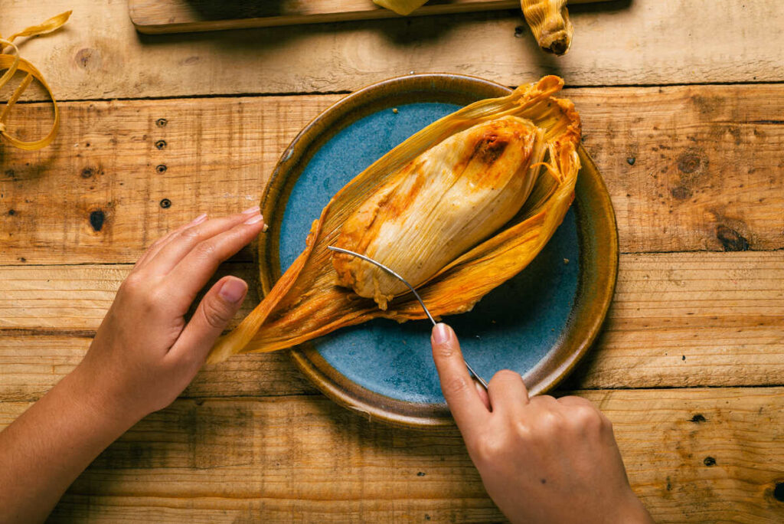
- The corn husk wrapper at (455, 280) is how far from the camera?
- The corn husk wrapper at (455, 280) lies at roughly 407 millimeters from the camera.
- please estimate depth for the ceramic plate
- From the lens, the ceramic plate is about 411 millimeters away.
- Which is farther from the spot the photo was taken from, the point at (526, 410) or the point at (16, 264)?
- For the point at (526, 410) versus the point at (16, 264), the deeper object is the point at (16, 264).
- Distance of the tamale at (465, 230) from the lens?
- The tamale at (465, 230) has a depth from the camera of 394 millimeters.
- Between the ceramic plate at (497, 322) and the tamale at (465, 230), how far is it?
- The actual distance between the tamale at (465, 230) and the ceramic plate at (497, 322) is close to 61 millimeters.
